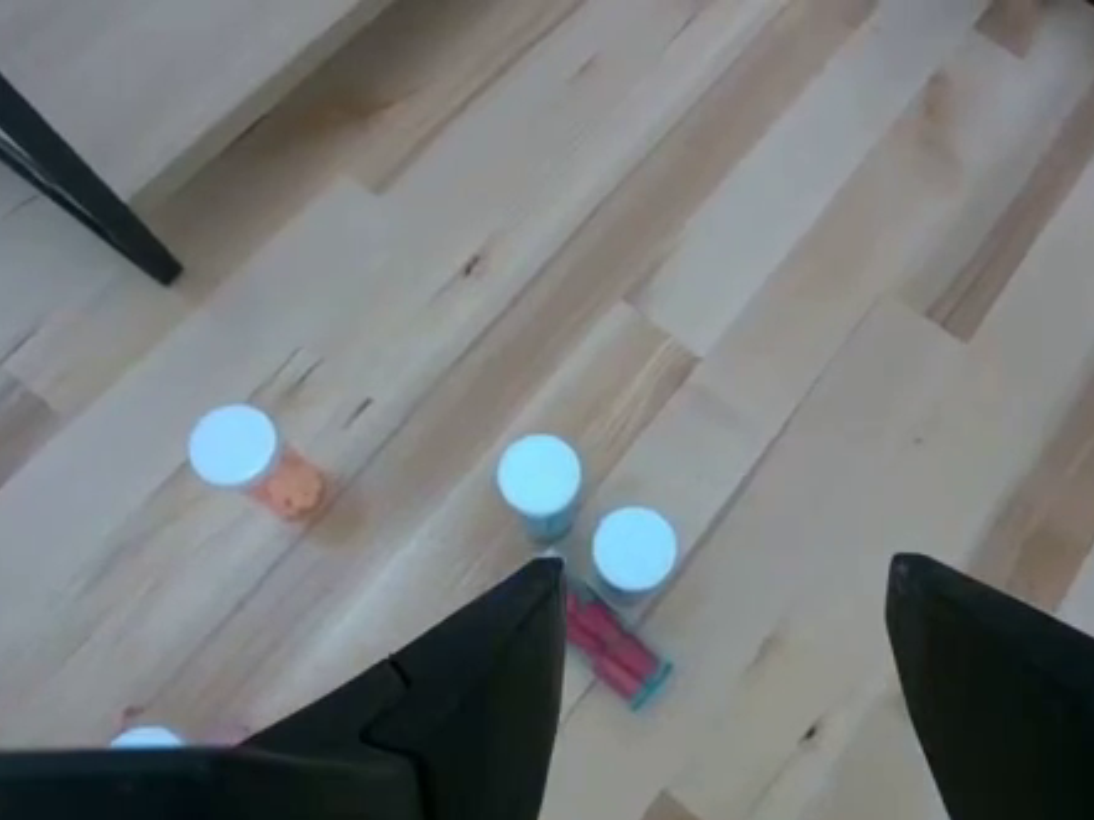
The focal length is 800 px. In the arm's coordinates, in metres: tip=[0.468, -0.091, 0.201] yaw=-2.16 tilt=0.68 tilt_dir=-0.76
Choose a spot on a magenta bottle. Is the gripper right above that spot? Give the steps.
Magenta bottle: pixel (612, 650)
Spot straight below the gripper: (612, 674)
Error right in the image: about -0.001 m
Error up in the image: about 0.008 m
Image right, in the arm's axes = (cos(yaw), sin(yaw)) = (cos(-2.16), sin(-2.16)) = (-0.556, -0.831)
Image up, in the arm's axes = (-sin(yaw), cos(yaw)) = (0.831, -0.556)
Move = error right * image right + error up * image up = -0.001 * (-0.556, -0.831) + 0.008 * (0.831, -0.556) = (0.007, -0.004) m
Target = tip + move = (0.468, -0.091) + (0.007, -0.004) = (0.475, -0.095) m
Distance to move = sqrt(0.007^2 + (-0.004)^2) = 0.008 m
Lined up (within 0.02 m)? 0.008 < 0.02, so yes
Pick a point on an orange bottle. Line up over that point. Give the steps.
Orange bottle: pixel (233, 457)
Spot straight below the gripper: (612, 674)
Error right in the image: about -0.123 m
Error up in the image: about 0.062 m
Image right, in the arm's axes = (cos(yaw), sin(yaw)) = (cos(-2.16), sin(-2.16)) = (-0.556, -0.831)
Image up, in the arm's axes = (-sin(yaw), cos(yaw)) = (0.831, -0.556)
Move = error right * image right + error up * image up = -0.123 * (-0.556, -0.831) + 0.062 * (0.831, -0.556) = (0.120, 0.068) m
Target = tip + move = (0.468, -0.091) + (0.120, 0.068) = (0.588, -0.023) m
Distance to move = sqrt(0.120^2 + 0.068^2) = 0.138 m
Lined up to begin with (within 0.02 m)? 0.138 >= 0.02, so no
